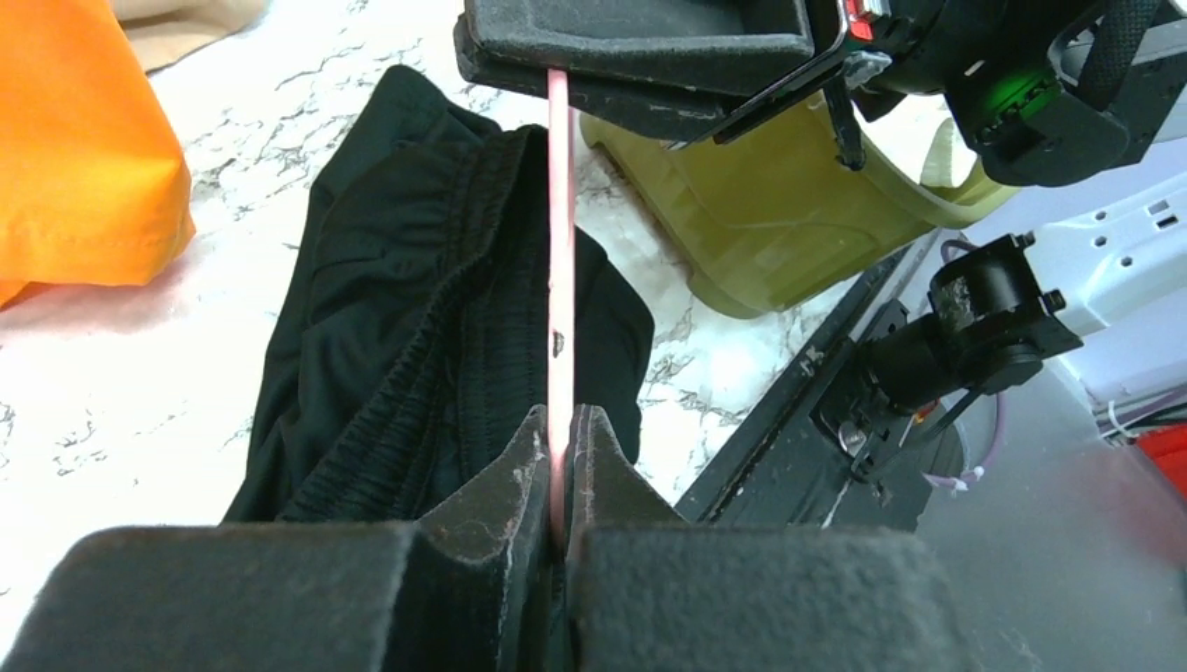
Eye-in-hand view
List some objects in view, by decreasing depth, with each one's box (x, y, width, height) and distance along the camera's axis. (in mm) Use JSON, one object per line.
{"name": "olive green bin", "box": [580, 95, 436, 224], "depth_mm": 369}
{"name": "black cloth shorts", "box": [225, 66, 429, 456], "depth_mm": 233}
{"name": "orange cloth", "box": [0, 0, 195, 307], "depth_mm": 201}

